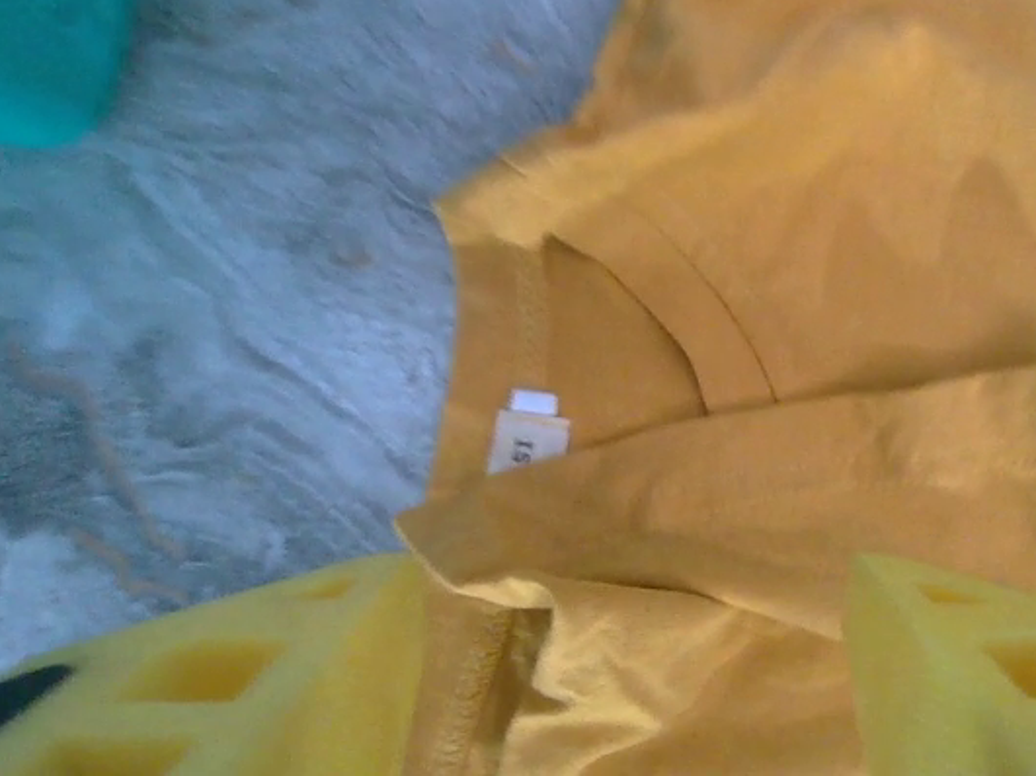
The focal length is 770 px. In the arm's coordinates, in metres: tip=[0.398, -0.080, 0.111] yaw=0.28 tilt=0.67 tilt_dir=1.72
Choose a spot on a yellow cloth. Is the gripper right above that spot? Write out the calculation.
Yellow cloth: pixel (867, 260)
Spot straight below the gripper: (599, 544)
Gap right in the image ≈ 0.066 m
Gap up in the image ≈ 0.067 m
Image right, in the arm's axes = (cos(yaw), sin(yaw)) = (cos(0.28), sin(0.28)) = (0.961, 0.276)
Image up, in the arm's axes = (-sin(yaw), cos(yaw)) = (-0.276, 0.961)
Move = gap right × image right + gap up × image up = 0.066 × (0.961, 0.276) + 0.067 × (-0.276, 0.961) = (0.045, 0.083) m
Target = tip + move = (0.398, -0.080) + (0.045, 0.083) = (0.443, 0.003) m
Length of the move = √(0.045² + 0.083²) = 0.094 m
Lined up (within 0.02 m)? 0.094 ≥ 0.02, so no
